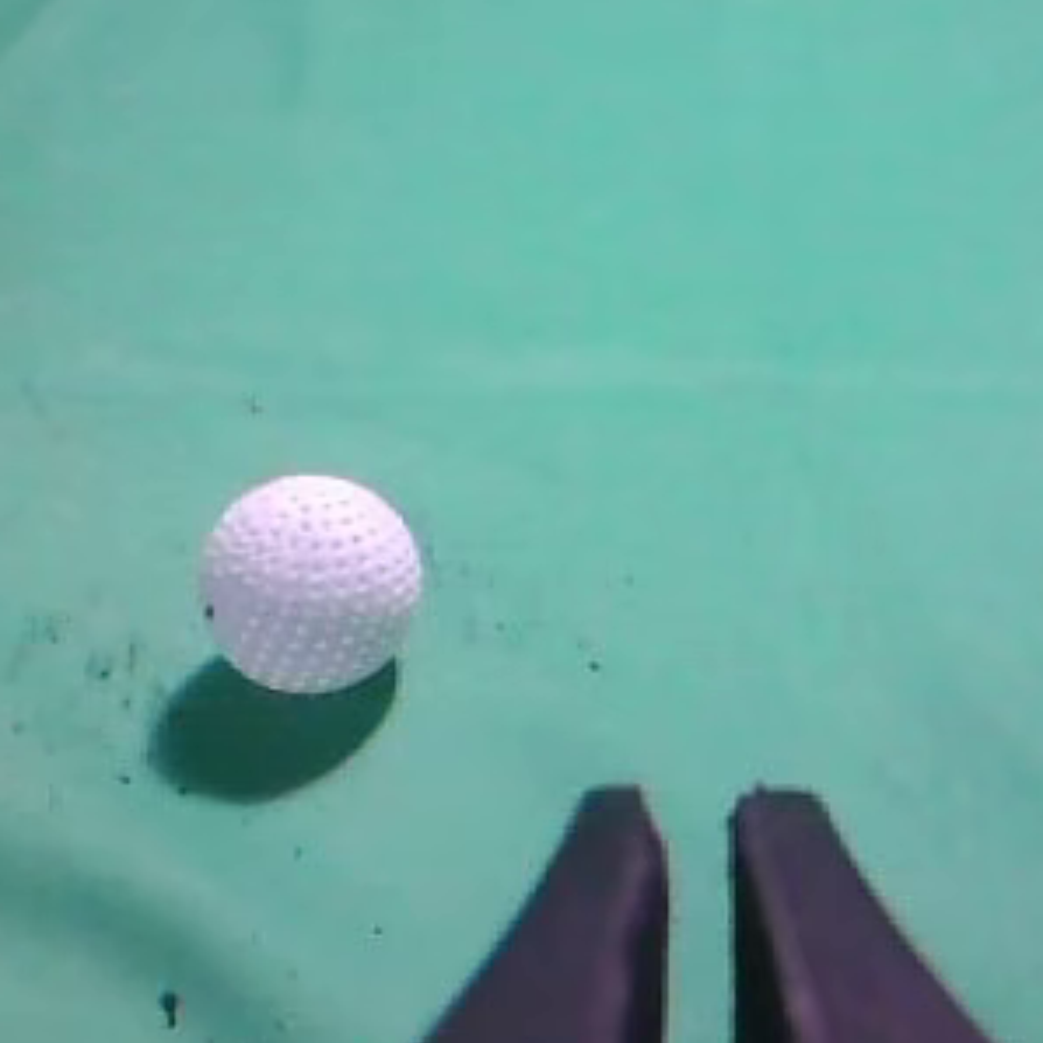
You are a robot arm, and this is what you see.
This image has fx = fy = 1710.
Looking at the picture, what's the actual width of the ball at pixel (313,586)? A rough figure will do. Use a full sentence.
To grasp the ball at pixel (313,586), the gripper must open about 37 millimeters.

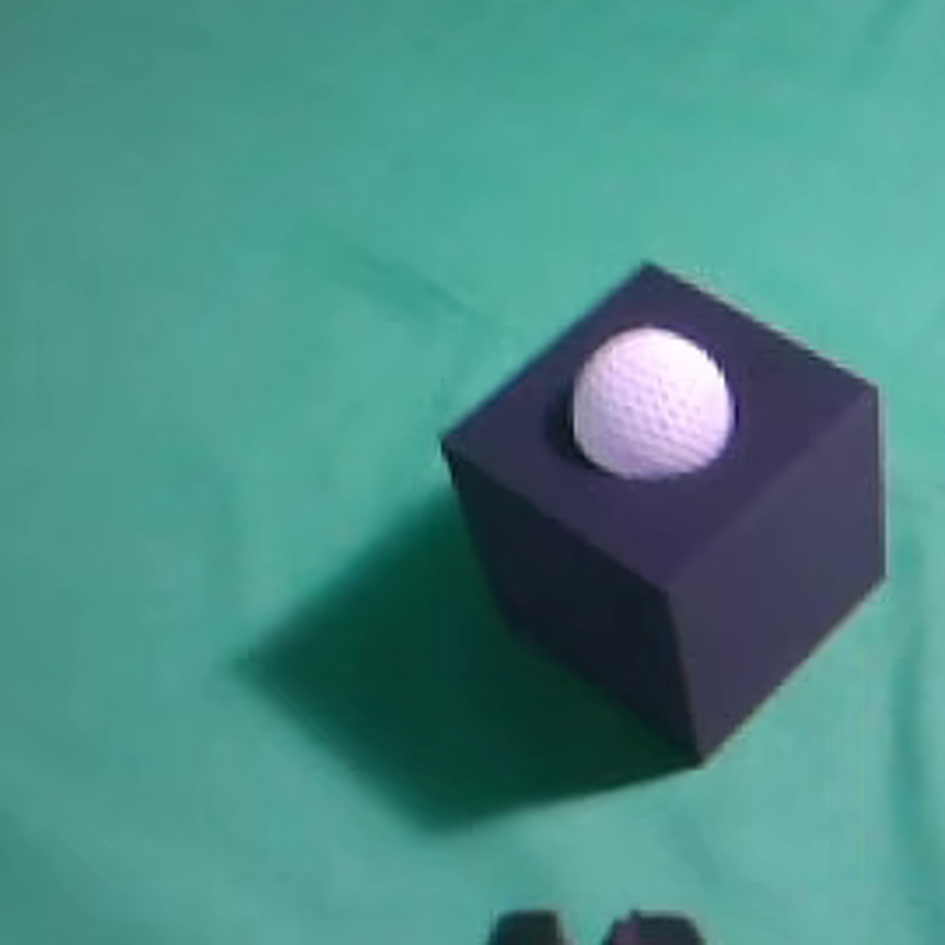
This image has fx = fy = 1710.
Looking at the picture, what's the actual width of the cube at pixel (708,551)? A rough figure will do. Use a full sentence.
To grasp the cube at pixel (708,551), the gripper must open about 109 millimeters.

